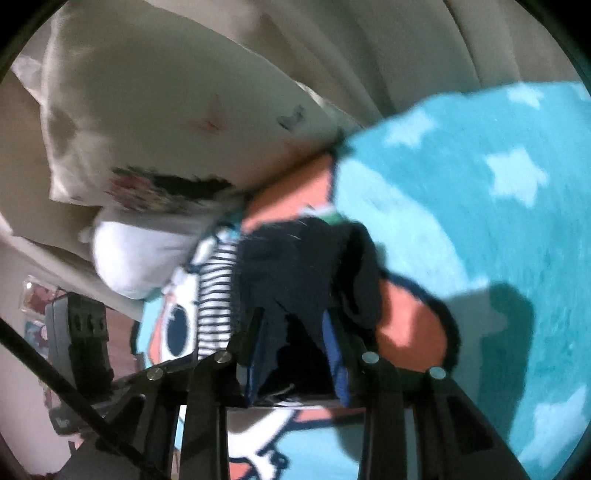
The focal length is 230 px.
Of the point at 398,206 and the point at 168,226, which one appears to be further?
the point at 168,226

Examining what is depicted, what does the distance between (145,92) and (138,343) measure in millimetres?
589

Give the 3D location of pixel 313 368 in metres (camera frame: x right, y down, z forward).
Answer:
(0.010, 0.059, 0.107)

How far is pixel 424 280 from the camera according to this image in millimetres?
128

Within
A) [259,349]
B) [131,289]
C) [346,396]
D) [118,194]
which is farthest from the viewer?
[131,289]

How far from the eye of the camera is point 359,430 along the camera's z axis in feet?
0.37

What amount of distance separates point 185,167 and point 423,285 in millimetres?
227

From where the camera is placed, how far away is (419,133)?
0.16 metres

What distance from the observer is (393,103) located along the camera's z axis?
0.621 feet

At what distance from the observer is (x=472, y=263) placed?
0.358 ft

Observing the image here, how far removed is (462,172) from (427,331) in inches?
4.63

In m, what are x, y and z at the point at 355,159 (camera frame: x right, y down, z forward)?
(0.060, -0.091, 0.200)

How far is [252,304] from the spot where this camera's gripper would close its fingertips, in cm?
3.4

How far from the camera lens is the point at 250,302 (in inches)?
5.86

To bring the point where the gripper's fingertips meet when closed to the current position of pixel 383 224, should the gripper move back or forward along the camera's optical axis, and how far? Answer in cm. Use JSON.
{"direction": "forward", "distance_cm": 3.2}

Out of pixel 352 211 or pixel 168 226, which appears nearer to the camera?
pixel 352 211

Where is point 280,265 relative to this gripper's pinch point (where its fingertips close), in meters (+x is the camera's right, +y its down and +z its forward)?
(-0.009, -0.029, 0.012)

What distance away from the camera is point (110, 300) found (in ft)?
1.56

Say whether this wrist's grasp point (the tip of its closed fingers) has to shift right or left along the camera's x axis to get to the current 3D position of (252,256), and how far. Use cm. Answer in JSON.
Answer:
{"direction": "left", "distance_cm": 2.9}

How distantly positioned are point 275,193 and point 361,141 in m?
0.12

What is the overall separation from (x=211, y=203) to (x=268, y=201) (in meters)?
0.10

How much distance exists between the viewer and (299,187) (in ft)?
0.78

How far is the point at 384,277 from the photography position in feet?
0.49

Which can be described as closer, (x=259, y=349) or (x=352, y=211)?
(x=259, y=349)

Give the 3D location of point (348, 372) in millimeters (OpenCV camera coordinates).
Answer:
(18, 38, 64)

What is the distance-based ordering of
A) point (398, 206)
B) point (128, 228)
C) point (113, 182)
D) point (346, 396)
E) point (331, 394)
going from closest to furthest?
point (346, 396) → point (331, 394) → point (398, 206) → point (113, 182) → point (128, 228)

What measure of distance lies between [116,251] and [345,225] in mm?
397
